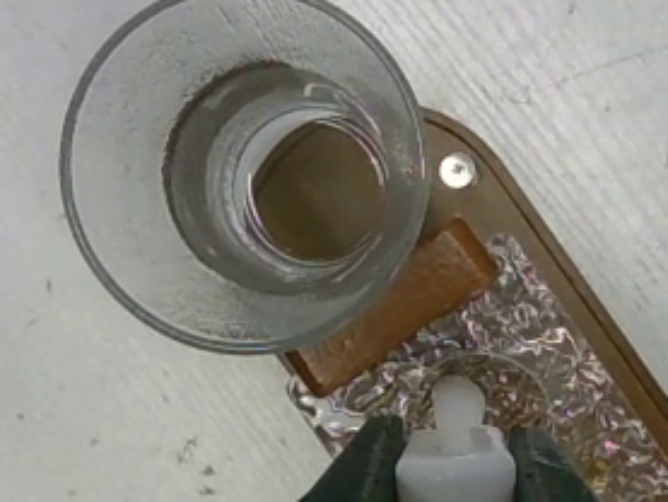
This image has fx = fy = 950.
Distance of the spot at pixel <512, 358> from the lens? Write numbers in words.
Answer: Twenty-five centimetres
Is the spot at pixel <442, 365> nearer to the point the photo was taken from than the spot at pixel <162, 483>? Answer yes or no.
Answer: Yes
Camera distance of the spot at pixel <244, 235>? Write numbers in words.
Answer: Thirty-one centimetres
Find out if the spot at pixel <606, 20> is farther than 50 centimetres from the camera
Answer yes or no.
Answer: No
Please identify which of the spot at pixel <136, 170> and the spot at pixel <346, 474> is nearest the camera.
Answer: The spot at pixel <346, 474>
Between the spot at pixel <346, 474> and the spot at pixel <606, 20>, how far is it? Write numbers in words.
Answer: Twenty-seven centimetres
